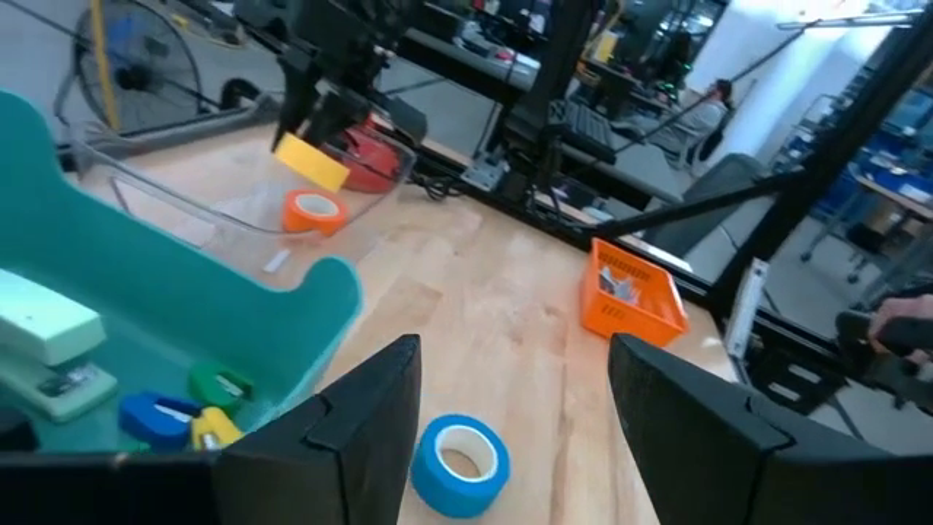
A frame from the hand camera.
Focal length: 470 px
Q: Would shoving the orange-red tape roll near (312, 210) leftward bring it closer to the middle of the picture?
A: No
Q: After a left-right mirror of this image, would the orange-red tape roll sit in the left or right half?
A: Right
